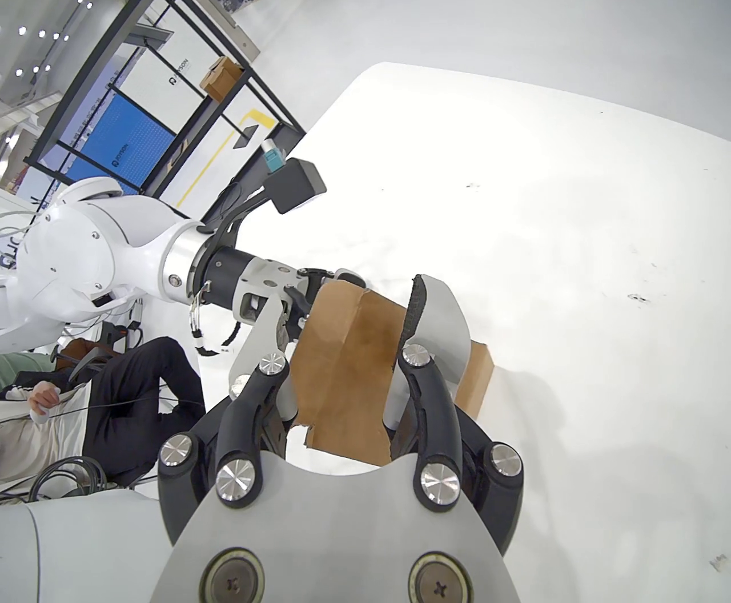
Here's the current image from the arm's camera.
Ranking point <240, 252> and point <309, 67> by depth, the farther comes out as point <309, 67>.
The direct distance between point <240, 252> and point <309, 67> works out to 294.7 centimeters.
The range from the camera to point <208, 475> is 6.9 centimeters.
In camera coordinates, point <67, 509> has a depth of 31.3 centimeters.
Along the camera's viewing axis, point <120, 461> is 82.2 centimeters out.
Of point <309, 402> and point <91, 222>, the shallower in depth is point <309, 402>.
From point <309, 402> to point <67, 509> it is 43.1 centimeters.
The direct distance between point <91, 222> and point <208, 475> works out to 24.4 centimeters.
